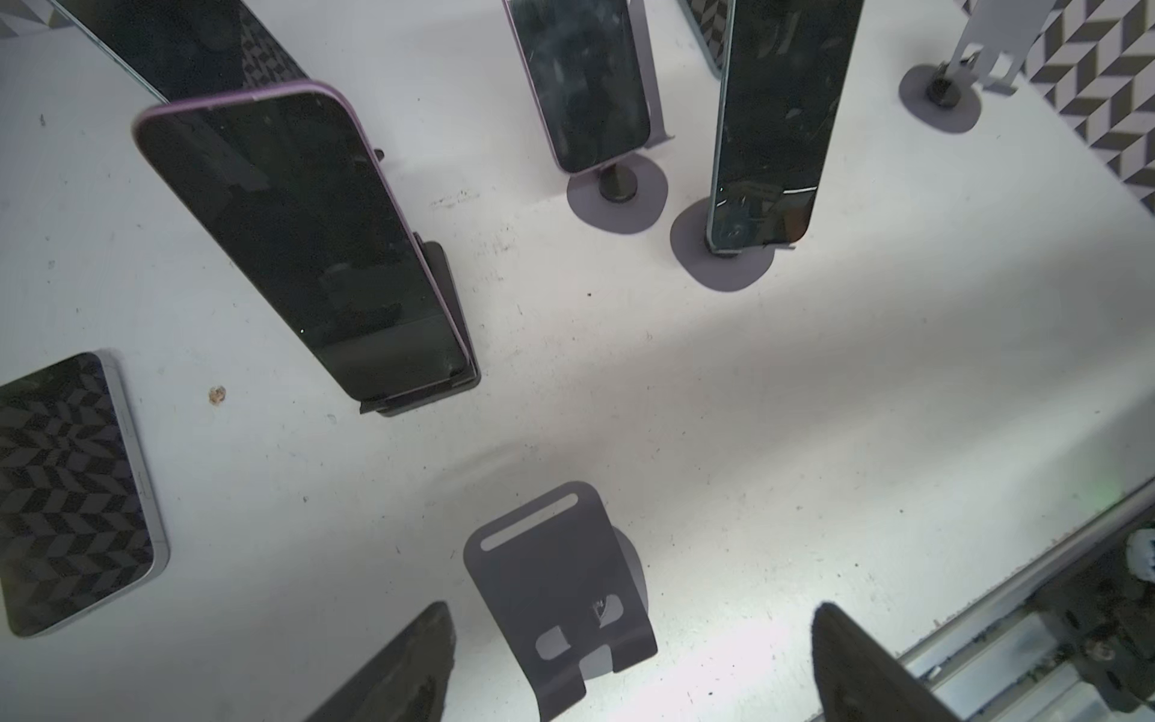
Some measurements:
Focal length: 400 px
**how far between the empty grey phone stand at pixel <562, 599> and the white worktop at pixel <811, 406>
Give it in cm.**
Best guess: 22.3 cm.

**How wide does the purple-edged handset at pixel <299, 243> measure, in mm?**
Roughly 78 mm.

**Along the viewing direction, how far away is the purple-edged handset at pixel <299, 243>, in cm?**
Roughly 18.0 cm.

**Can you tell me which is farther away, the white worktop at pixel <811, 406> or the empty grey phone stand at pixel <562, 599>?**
Farther: the white worktop

